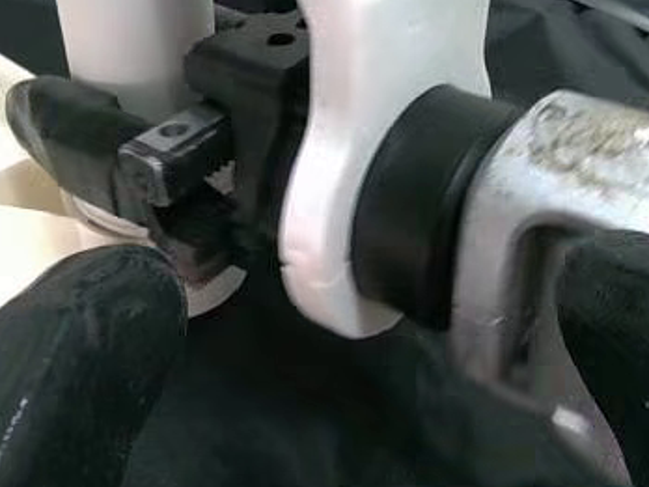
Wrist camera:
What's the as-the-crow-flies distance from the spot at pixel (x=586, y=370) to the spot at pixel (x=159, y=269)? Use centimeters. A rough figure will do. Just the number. 5
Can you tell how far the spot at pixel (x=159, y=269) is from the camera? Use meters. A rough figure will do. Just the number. 0.09
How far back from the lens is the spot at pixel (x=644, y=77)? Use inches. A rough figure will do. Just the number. 13
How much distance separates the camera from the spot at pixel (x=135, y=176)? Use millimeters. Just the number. 144
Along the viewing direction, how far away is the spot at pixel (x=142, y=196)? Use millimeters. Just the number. 148
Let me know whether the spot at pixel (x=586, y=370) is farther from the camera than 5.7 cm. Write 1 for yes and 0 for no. 1
